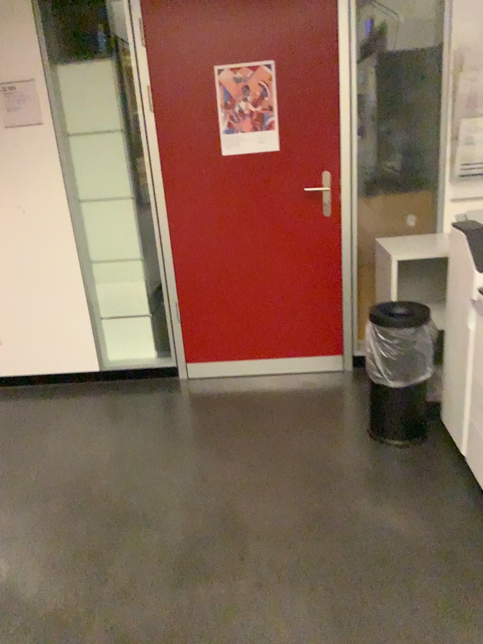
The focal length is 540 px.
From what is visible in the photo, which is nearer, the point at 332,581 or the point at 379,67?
the point at 332,581

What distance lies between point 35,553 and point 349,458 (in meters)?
1.29

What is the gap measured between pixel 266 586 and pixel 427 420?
1.16 meters

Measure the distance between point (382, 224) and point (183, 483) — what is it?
5.73 feet

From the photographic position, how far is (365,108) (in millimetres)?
2779

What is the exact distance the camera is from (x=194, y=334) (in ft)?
10.3

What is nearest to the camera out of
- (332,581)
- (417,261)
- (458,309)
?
(332,581)

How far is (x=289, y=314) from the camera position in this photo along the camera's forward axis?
3.06 meters

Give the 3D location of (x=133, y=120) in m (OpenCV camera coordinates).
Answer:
(-0.57, -1.03, 2.86)

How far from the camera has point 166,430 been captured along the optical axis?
268 cm

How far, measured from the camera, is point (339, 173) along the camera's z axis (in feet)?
9.15

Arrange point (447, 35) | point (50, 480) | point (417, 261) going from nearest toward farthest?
point (50, 480) → point (447, 35) → point (417, 261)

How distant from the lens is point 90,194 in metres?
3.01

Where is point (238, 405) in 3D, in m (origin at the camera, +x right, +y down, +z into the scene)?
(-0.01, 0.48, 2.87)

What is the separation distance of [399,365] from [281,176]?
1177 mm

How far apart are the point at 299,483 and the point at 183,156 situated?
1723 mm

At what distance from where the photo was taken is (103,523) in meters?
2.06

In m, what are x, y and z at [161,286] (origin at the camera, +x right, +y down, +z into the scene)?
(-0.46, -0.16, 3.13)

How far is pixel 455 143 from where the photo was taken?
2.67 metres

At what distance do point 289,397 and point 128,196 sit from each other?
4.69 feet

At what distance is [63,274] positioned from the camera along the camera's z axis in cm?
306

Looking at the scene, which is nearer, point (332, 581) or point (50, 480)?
point (332, 581)
